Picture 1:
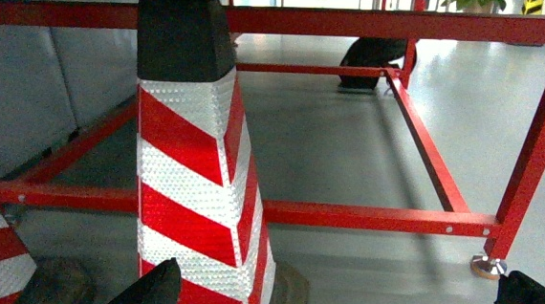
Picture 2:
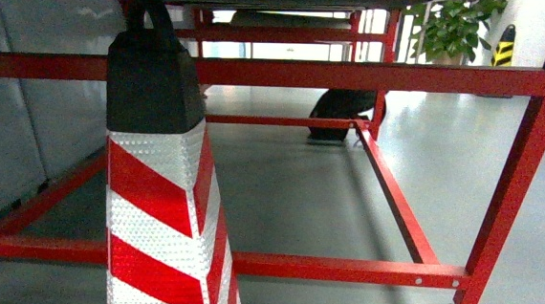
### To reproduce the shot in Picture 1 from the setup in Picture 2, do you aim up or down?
down

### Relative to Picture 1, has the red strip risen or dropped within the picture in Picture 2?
dropped

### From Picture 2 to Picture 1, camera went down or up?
down

